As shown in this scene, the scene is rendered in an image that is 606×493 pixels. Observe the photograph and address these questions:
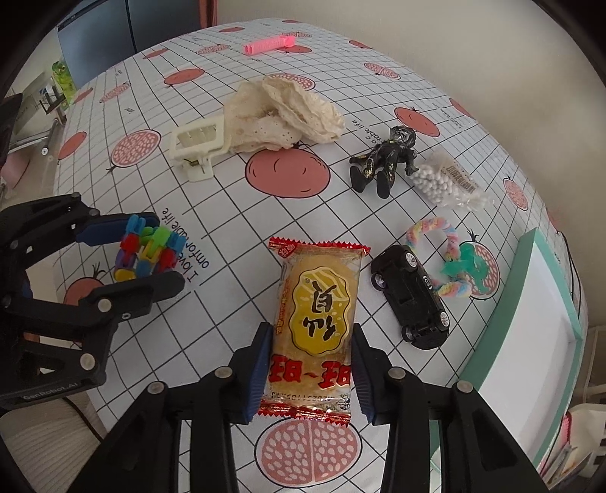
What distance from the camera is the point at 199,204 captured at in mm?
166

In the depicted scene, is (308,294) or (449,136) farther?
(449,136)

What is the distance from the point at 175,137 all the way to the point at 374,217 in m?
0.18

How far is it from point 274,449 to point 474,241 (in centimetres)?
25.4

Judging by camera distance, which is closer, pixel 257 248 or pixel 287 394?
pixel 287 394

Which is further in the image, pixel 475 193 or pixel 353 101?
pixel 353 101

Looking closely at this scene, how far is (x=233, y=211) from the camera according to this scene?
16.7cm

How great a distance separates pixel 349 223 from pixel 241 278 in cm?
9.0

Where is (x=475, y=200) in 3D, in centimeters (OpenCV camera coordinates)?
(17.4, -6.9, 18.7)

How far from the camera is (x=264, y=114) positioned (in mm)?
186

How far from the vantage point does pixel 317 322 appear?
0.11 metres

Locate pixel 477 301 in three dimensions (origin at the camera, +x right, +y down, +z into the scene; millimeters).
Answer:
(157, 31, 172)

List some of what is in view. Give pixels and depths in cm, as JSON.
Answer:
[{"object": "toy car", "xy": [413, 296], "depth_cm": 13.5}, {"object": "clamped snack packet", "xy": [316, 326], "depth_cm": 10.6}]

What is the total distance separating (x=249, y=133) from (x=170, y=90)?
21.9cm

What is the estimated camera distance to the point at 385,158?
17.3 cm

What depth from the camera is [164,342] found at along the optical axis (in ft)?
0.43

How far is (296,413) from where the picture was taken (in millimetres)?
97

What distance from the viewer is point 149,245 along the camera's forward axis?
0.10m
